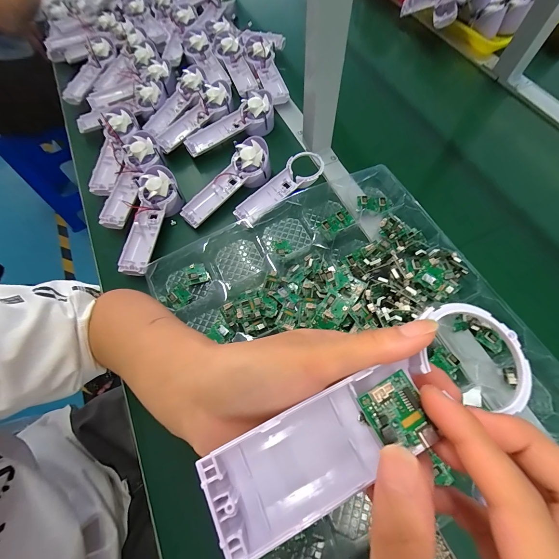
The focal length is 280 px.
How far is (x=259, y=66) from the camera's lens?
1.858 ft

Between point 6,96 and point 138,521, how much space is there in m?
1.116

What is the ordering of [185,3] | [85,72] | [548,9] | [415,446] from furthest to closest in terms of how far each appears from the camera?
[185,3] → [85,72] → [548,9] → [415,446]

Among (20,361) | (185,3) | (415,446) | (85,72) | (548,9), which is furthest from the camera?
(185,3)

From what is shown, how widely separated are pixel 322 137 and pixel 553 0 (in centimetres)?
41.9

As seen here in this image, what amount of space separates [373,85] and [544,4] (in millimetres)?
290

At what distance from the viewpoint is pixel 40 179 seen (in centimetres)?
108.6

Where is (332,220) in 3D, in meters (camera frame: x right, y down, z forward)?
(0.079, -0.089, 0.415)

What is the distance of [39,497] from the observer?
267mm

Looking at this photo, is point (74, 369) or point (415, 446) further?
point (74, 369)

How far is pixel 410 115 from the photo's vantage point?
2.331ft

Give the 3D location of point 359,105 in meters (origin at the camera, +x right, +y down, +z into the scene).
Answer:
(0.199, -0.431, 0.682)

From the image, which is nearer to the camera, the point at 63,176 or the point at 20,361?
the point at 20,361

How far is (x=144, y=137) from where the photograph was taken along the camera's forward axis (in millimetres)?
462

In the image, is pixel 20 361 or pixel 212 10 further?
pixel 212 10

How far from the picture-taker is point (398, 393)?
135mm

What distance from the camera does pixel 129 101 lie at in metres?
0.521

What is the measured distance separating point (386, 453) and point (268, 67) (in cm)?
69.6

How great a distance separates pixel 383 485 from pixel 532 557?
4.4 centimetres

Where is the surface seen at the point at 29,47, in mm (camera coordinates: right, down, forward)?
(-687, -638, 757)

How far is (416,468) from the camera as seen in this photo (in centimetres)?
10.5

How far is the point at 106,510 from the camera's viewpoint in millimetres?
342

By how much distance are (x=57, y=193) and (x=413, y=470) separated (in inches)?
59.04
